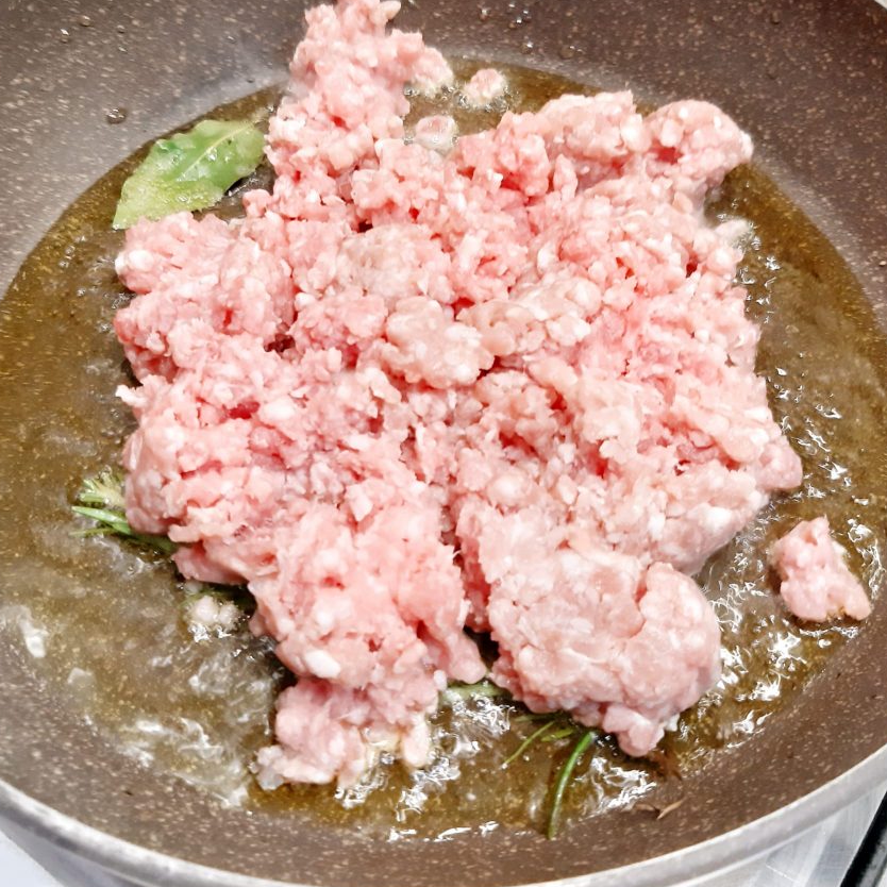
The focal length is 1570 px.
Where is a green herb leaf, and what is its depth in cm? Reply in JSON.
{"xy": [189, 170], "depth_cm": 40.2}
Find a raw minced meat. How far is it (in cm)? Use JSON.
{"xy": [453, 402], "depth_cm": 35.3}
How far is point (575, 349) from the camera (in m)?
0.356
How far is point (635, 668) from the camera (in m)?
0.320
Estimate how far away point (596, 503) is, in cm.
33.8
